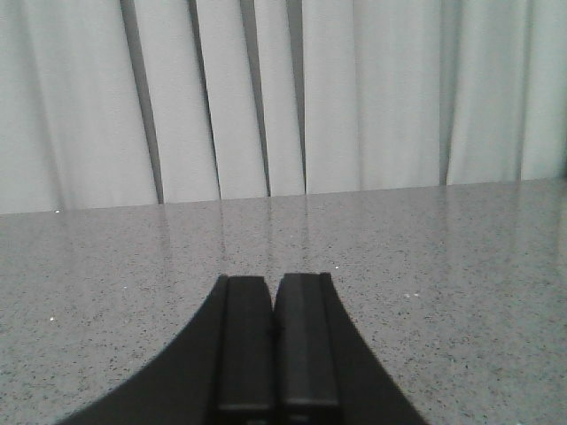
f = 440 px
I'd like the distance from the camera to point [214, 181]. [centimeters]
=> Approximately 71.3 centimeters.
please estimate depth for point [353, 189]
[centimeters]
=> Approximately 73.2 centimeters.
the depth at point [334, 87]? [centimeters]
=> Approximately 67.8 centimeters.
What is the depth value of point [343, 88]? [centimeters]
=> Approximately 68.0 centimeters.
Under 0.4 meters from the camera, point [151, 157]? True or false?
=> False.
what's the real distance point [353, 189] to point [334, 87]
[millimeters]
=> Approximately 171 millimeters.
